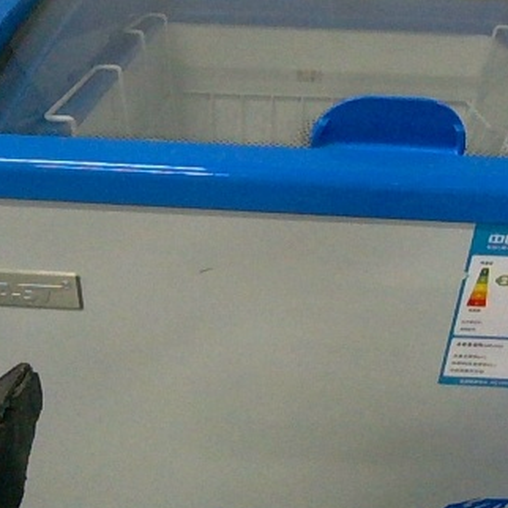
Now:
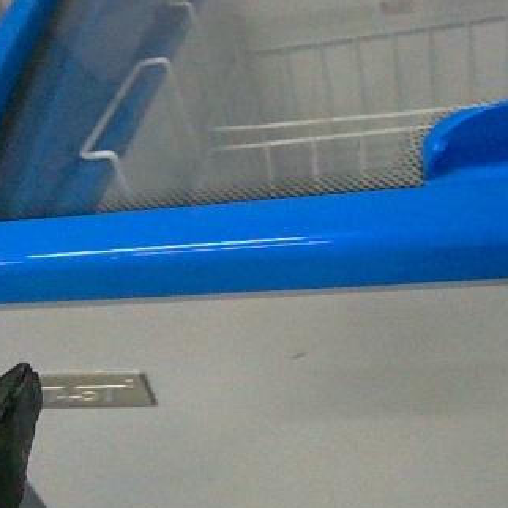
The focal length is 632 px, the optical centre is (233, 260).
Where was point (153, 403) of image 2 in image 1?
[81, 306]
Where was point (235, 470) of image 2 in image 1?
[136, 381]
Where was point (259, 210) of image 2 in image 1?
[192, 149]
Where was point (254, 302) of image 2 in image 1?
[178, 218]
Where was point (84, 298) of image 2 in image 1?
[46, 199]
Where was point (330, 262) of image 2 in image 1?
[239, 188]
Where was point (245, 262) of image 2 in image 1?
[178, 181]
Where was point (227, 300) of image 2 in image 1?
[158, 214]
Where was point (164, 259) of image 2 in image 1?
[118, 171]
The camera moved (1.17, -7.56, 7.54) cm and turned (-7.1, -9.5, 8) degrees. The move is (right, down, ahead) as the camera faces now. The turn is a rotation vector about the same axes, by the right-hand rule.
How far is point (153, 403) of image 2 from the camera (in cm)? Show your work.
Match in image 1: (81, 306)
Lens distortion: small
Without the rotation = (81, 306) rotated by (7.1, 9.5, -8) degrees = (191, 240)
Disparity in y = 240 - 403 = -163 px
Pixels from centre = 240 - 260 = -20 px
Depth = (focal length * move down - pixels from centre * move ahead) / disparity = (632 * (-7.56) - (-20) * 7.54) / (-163) = (-4777.92 - (-150.8)) / (-163) = -4627.12 / (-163) = 28.4 cm
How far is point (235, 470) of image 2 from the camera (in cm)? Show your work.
Match in image 1: (136, 381)
Lens distortion: small
Without the rotation = (136, 381) rotated by (7.1, 9.5, -8) degrees = (254, 305)
Disparity in y = 305 - 470 = -165 px
Pixels from centre = 305 - 260 = 45 px
Depth = (focal length * move down - pixels from centre * move ahead) / disparity = (632 * (-7.56) - 45 * 7.54) / (-165) = (-4777.92 - 339.3) / (-165) = -5117.22 / (-165) = 31.0 cm
